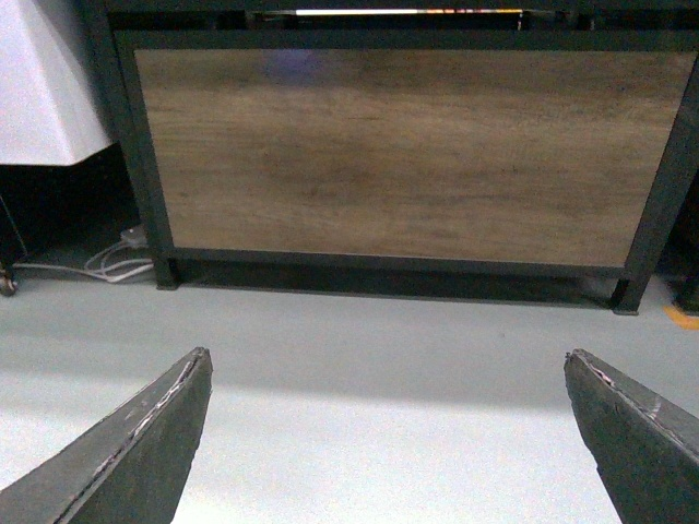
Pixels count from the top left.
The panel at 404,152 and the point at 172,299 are 63.5 centimetres apart.
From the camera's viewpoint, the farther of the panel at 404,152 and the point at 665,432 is the panel at 404,152.
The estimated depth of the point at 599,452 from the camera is 8.8 centimetres.
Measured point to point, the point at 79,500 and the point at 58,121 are 92.5 centimetres apart.
